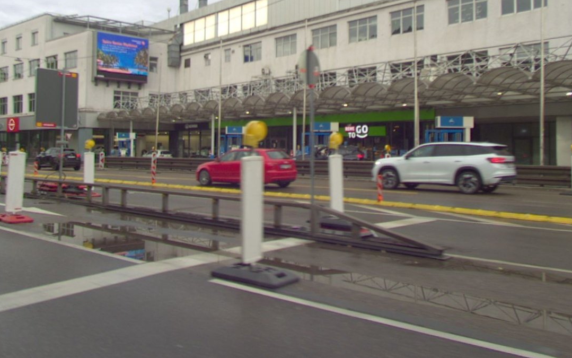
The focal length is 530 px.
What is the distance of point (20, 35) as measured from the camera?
62.2m

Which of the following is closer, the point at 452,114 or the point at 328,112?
the point at 452,114

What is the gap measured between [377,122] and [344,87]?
545 centimetres

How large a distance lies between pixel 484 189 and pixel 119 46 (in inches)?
1829

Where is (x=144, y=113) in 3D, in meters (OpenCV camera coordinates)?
(-12.64, -5.65, 46.27)

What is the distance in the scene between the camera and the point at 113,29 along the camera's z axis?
60.9m

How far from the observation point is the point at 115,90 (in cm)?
5528

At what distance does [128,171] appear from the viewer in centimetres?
3878

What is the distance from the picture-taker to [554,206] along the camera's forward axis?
13551mm

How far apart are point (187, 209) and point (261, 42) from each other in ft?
128

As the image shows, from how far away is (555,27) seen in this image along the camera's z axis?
101 feet

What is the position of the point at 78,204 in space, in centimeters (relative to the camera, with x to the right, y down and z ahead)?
(-503, 59, 1271)

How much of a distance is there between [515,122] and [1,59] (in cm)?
6085

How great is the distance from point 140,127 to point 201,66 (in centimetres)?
939

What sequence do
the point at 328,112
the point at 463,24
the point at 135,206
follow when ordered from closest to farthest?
1. the point at 135,206
2. the point at 463,24
3. the point at 328,112

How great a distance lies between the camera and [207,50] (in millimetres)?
55441

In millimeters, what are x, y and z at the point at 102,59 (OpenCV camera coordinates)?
(-18992, -11916, 52904)

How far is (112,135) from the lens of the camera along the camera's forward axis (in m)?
54.8

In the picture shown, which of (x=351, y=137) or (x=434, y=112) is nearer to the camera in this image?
(x=434, y=112)

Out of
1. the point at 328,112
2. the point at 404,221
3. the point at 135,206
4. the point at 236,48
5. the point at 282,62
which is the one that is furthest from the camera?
the point at 236,48

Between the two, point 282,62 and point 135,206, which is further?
point 282,62

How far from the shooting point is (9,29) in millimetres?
63376

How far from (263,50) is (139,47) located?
15.2 m
